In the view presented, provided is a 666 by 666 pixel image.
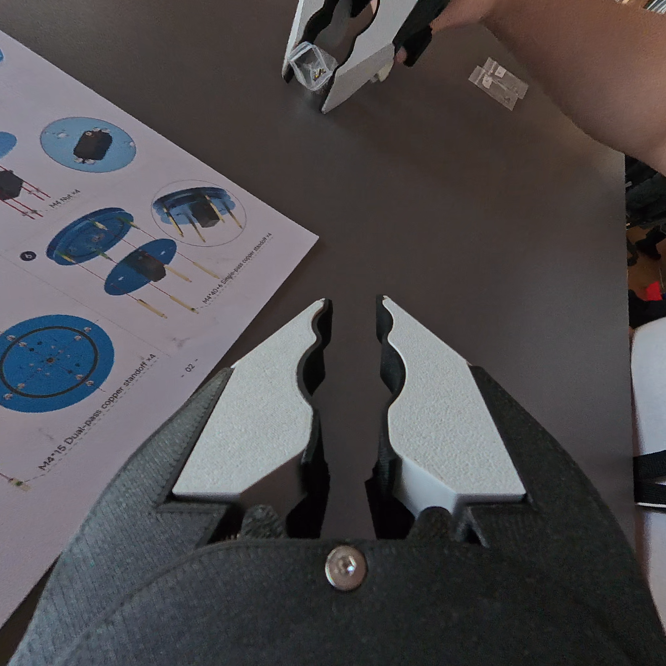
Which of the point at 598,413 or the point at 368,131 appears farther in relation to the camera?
the point at 368,131

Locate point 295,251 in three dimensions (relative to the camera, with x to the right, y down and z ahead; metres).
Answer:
(-0.021, -0.047, 0.196)

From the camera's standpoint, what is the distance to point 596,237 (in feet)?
1.019

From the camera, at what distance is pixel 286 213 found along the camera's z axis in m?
0.207

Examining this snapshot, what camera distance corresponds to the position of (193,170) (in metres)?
0.199

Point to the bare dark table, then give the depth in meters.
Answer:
(433, 211), 0.250 meters

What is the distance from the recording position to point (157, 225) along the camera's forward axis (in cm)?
17.7

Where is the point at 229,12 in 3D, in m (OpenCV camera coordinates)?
(-0.082, -0.258, 0.280)

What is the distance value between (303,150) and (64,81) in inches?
5.29

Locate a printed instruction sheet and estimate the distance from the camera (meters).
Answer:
[223, 277], 0.175 meters

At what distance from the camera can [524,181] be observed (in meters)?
0.313

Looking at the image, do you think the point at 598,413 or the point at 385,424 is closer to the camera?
the point at 385,424

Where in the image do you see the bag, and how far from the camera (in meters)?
(313,67), 0.241 meters

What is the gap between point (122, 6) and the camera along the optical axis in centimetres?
24.2

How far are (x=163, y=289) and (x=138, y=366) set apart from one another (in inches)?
1.50

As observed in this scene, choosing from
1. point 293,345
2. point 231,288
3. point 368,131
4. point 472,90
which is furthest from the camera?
point 472,90

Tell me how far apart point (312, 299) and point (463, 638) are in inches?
6.18

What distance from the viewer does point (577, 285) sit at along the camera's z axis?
0.267m

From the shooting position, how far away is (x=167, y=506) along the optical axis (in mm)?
65

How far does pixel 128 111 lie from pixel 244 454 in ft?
0.737
